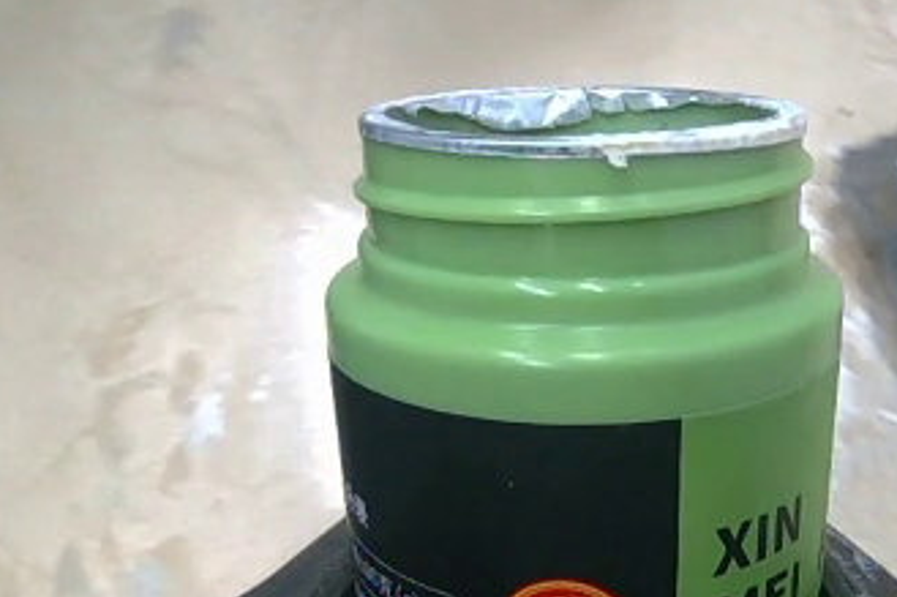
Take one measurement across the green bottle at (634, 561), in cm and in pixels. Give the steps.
Actual span ≈ 4.5 cm
Edges: (358, 561), (819, 561)
Span in the image = 819 - 358 = 461 px
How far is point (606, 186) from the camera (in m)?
0.082
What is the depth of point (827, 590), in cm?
11.3
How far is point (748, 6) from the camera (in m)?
0.336
